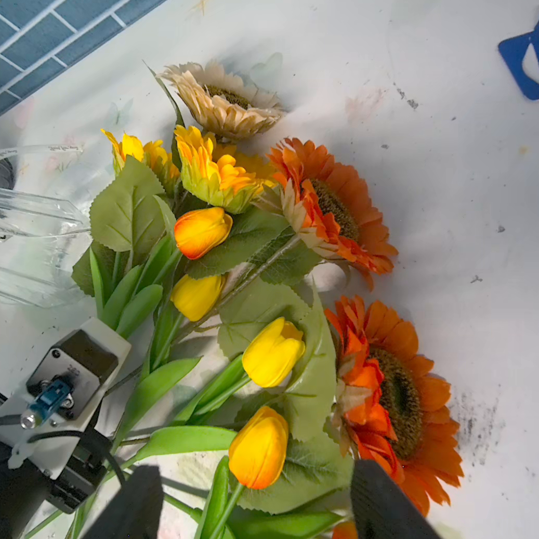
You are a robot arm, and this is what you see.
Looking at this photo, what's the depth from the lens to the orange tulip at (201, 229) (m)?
About 0.252 m
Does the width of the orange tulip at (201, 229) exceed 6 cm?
No
